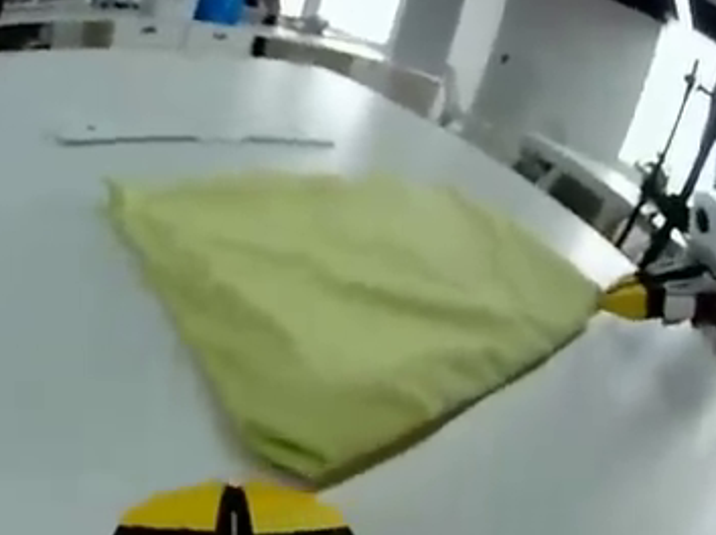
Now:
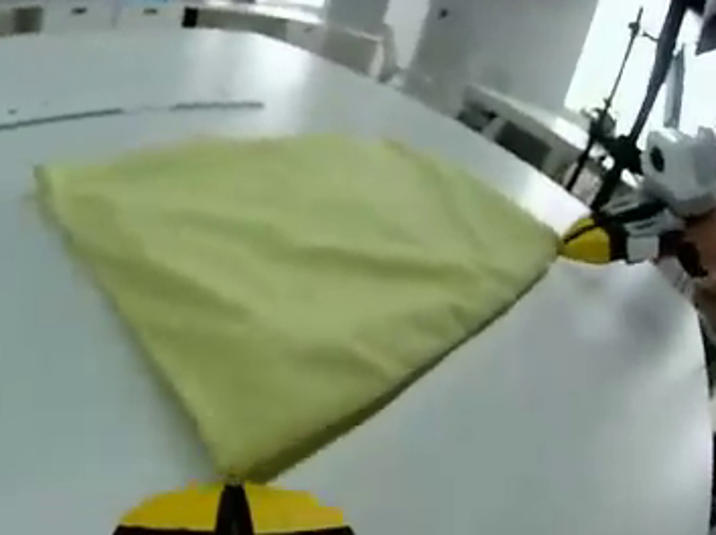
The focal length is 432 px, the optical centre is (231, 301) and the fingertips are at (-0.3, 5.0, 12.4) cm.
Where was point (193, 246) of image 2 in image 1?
[254, 273]
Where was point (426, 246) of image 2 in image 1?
[470, 291]
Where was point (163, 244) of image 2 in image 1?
[226, 269]
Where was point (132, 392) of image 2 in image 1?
[188, 407]
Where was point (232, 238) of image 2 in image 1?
[289, 268]
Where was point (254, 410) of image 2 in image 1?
[300, 433]
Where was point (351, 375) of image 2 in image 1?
[396, 410]
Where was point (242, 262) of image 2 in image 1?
[297, 292]
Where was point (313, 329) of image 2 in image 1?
[359, 361]
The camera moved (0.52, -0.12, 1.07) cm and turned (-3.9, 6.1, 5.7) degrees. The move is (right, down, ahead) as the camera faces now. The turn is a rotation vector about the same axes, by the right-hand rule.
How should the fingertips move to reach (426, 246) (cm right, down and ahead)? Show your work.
Same point in image 1: (470, 291)
Lens distortion: too large to triangulate
Depth ≈ 23.8 cm
Right of the camera ≈ 11.7 cm
Down from the camera ≈ -3.3 cm
Offset = (right, down, depth) − fingertips = (11.7, -3.3, 23.8) − (-0.3, 5.0, 12.4) = (12.0, -8.3, 11.4) cm
Would closing now pinch that exact spot? no
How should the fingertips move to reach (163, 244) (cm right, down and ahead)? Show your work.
Same point in image 1: (226, 269)
Lens distortion: too large to triangulate
Depth ≈ 19.5 cm
Right of the camera = (x − centre x) × depth / focal length = (163 − 231) × 19.5 / 432 = -3.1 cm
Down from the camera = (y − centre y) × depth / focal length = (244 − 301) × 19.5 / 432 = -2.6 cm
Offset = (right, down, depth) − fingertips = (-3.1, -2.6, 19.5) − (-0.3, 5.0, 12.4) = (-2.8, -7.6, 7.1) cm
Would closing now pinch that exact spot? no
